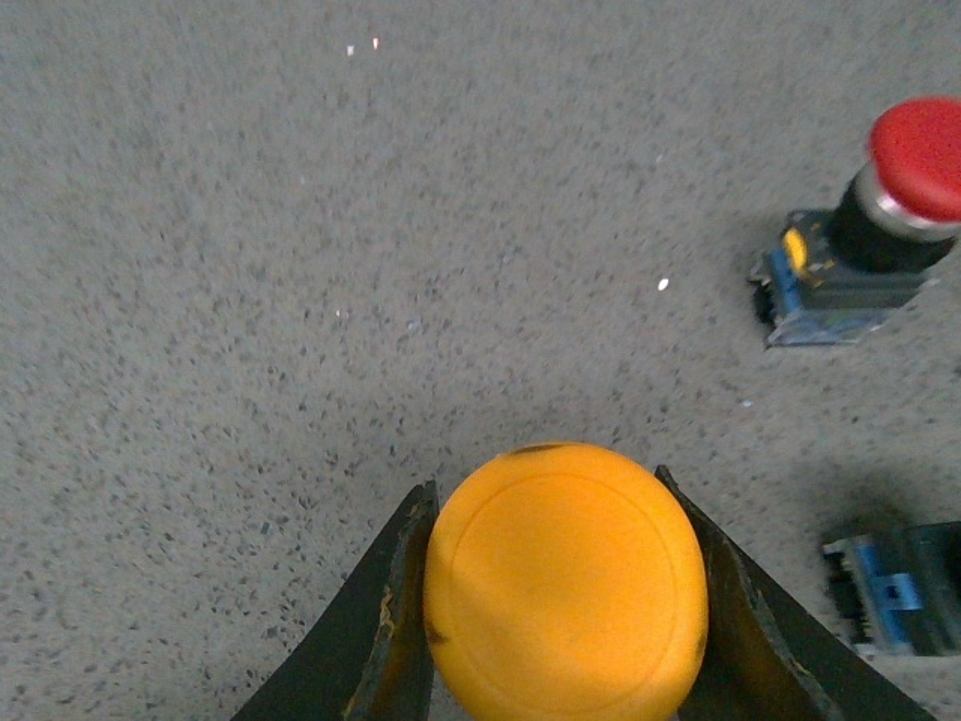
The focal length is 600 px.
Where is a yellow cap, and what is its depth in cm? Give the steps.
Pixel: (565, 586)
Edges: (425, 582), (704, 582)
Apparent size = 704 - 425 = 279 px
Physical size ≈ 3.5 cm
Depth = focal length * physical size / apparent size = 600 * 3.5 / 279 = 7.5 cm
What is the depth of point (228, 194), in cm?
22.7
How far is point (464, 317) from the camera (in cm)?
20.6
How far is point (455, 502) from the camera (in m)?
0.081
